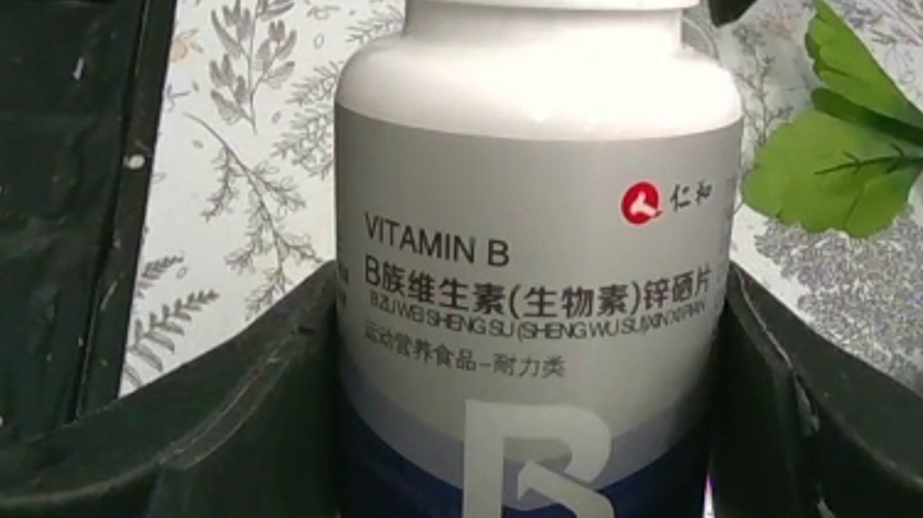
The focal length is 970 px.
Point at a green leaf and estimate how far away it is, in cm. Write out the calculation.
Location: (826, 173)
Opposite edges: (762, 148), (903, 206)
Size in pixels = sqrt((903 - 762)^2 + (206 - 148)^2) = 152 px
True size ≈ 7.2 cm
Distance = focal length * true size / size in pixels = 970 * 7.2 / 152 = 45.9 cm
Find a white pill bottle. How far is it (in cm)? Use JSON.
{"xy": [543, 153], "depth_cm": 9.8}
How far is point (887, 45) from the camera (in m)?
0.520
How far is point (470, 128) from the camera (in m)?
0.098
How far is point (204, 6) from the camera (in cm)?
42.6
